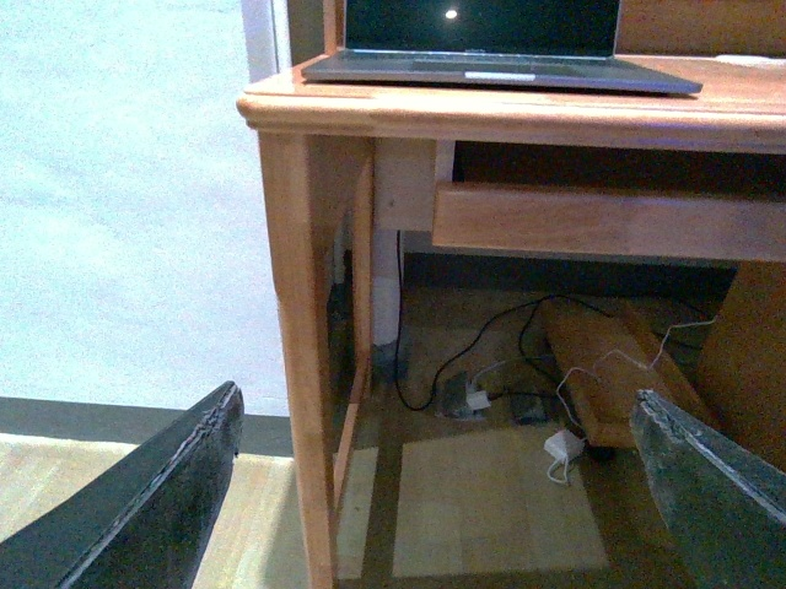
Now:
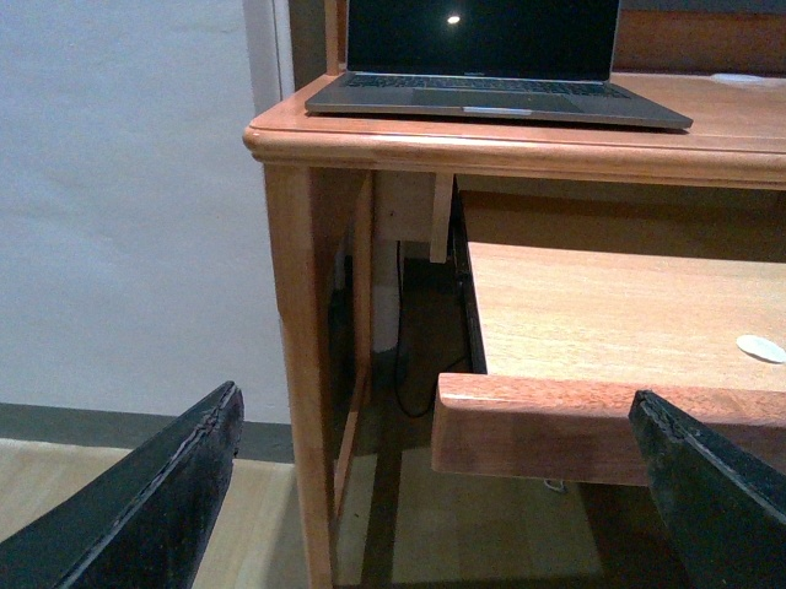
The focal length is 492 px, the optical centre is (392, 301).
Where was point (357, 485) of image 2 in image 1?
[358, 479]
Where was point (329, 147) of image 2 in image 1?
[326, 112]
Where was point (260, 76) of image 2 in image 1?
[257, 57]
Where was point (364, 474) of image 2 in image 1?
[364, 467]
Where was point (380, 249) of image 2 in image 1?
[379, 240]
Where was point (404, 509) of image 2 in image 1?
[405, 503]
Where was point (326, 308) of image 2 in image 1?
[324, 288]
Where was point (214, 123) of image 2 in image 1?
[210, 106]
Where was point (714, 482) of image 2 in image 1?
on the gripper
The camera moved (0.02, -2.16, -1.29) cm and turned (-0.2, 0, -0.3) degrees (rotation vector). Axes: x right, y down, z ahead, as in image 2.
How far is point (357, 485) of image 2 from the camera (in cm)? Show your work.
Match in image 1: (358, 479)
Lens distortion: small
With the camera's turn undone = (358, 479) rotated by (0.2, 0, 0.3) degrees = (357, 477)
Parallax in y = 477 - 485 = -8 px, too small to triangulate
Depth by eye ≈ 94.7 cm
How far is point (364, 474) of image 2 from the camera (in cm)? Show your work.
Match in image 1: (364, 467)
Lens distortion: small
With the camera's turn undone = (364, 467) rotated by (0.2, 0, 0.3) degrees = (363, 465)
Parallax in y = 465 - 474 = -9 px, too small to triangulate
Depth by eye ≈ 97.0 cm
